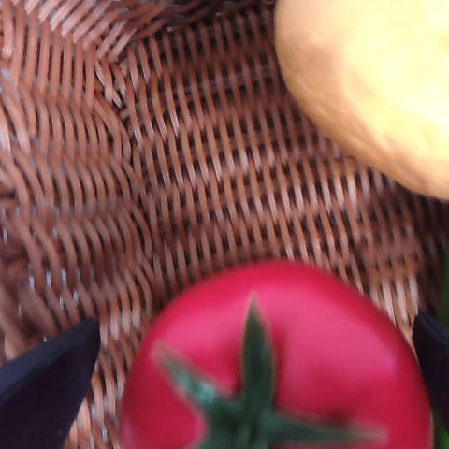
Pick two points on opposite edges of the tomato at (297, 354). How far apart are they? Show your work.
Physical size ≈ 6.9 cm
Edge pixels: (137, 354), (412, 354)
Apparent size = 412 - 137 = 275 px
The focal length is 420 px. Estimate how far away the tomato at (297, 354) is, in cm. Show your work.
Distance from the camera = focal length × physical size / apparent size = 420 × 6.9 / 275 = 10.5 cm
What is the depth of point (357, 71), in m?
0.116
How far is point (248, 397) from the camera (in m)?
0.099
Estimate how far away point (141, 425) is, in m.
0.104
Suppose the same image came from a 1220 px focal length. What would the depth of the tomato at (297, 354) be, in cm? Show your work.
Distance from the camera = focal length × physical size / apparent size = 1220 × 6.9 / 275 = 30.6 cm
